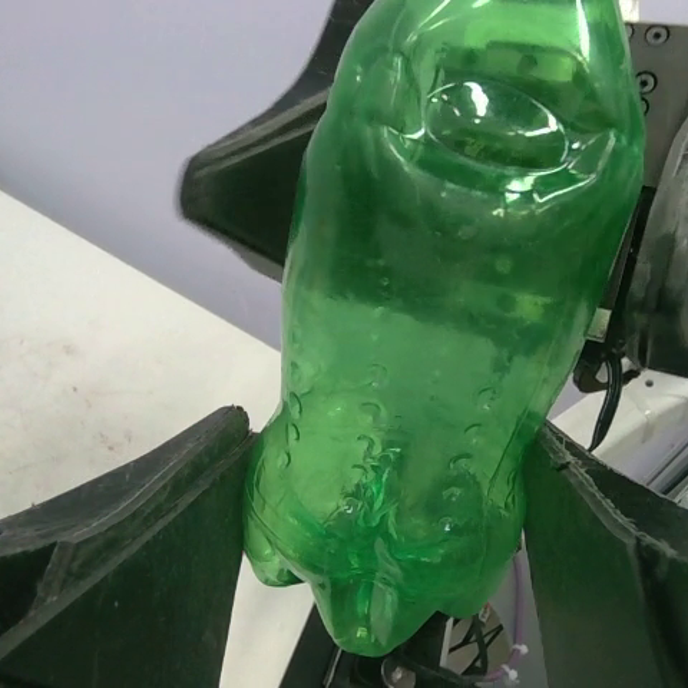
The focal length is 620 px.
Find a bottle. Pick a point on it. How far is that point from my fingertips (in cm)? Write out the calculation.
Where the fingertips would meet: pixel (382, 422), depth ≈ 14.9 cm
Bottle: pixel (472, 168), depth ≈ 9.2 cm
Forward = object depth − fingertip depth = 9.2 − 14.9 = -5.7 cm
Right of the fingertips ≈ 1.5 cm
Down from the fingertips ≈ -4.4 cm
Straight-line distance = √(forward² + right² + down²) = √((-5.7)² + 1.5² + (-4.4)²) = 7.4 cm
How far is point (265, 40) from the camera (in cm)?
66.8
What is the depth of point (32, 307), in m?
0.619
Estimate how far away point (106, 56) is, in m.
0.709
